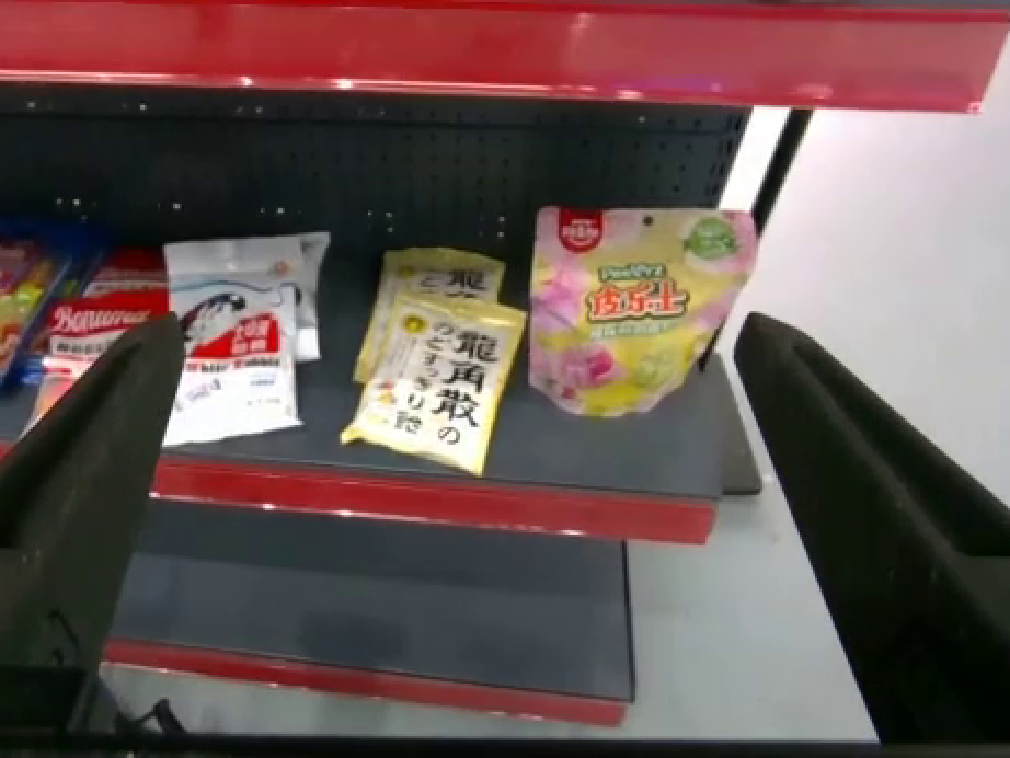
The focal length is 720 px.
width of the yellow packet seen at column 434, row 388 (centimeters)? A rough figure will do.
12
